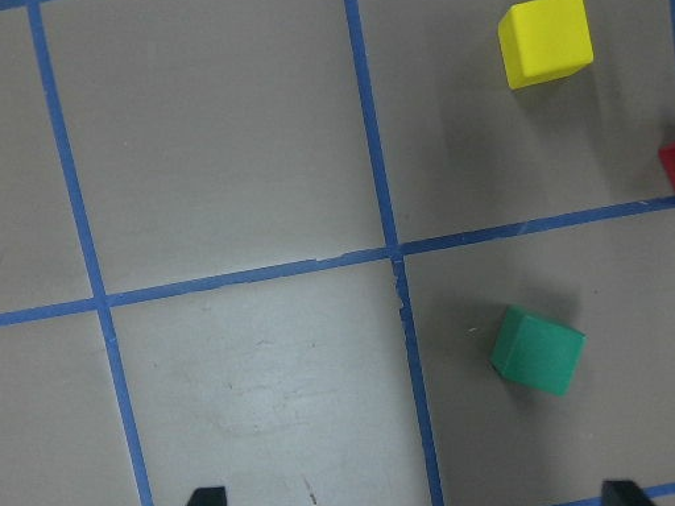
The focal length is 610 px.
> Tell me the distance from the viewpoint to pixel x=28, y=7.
48.1 centimetres.
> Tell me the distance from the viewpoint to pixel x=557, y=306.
48.4 centimetres.
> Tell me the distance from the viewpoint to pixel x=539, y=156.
47.6 centimetres.
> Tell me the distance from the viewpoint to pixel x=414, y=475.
50.0 centimetres.
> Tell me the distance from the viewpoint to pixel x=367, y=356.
49.4 centimetres.
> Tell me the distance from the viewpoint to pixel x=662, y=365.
48.5 centimetres.
